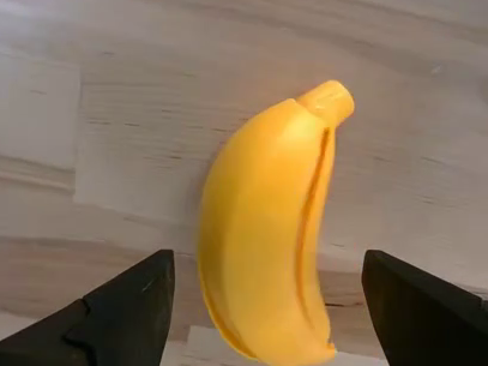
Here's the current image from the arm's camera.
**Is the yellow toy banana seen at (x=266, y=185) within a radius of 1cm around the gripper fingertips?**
no

